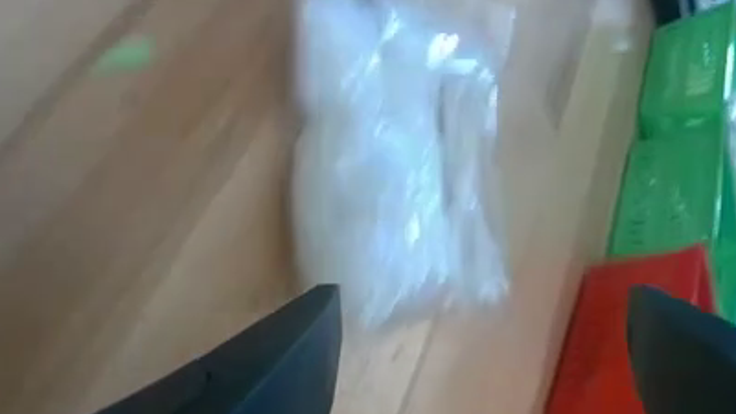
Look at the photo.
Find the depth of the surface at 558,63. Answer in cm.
27 cm
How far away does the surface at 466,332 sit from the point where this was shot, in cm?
20 cm
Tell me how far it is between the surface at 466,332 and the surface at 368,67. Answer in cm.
10 cm
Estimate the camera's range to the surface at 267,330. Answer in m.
0.08 m
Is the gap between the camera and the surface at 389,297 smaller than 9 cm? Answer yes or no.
no
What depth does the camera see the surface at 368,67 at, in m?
0.16 m
